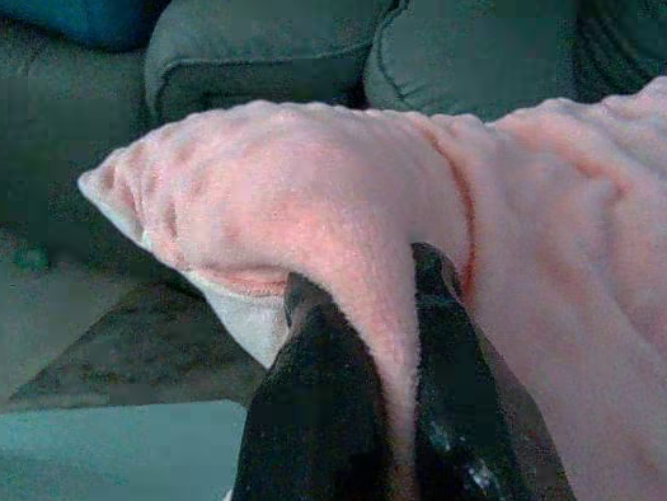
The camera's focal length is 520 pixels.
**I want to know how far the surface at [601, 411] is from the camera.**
8.9 cm

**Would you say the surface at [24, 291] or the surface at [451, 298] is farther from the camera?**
the surface at [24, 291]

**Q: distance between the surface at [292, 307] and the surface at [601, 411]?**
5.8 cm

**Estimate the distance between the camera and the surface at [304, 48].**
49.3 cm

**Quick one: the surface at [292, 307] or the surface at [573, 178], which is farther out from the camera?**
the surface at [573, 178]

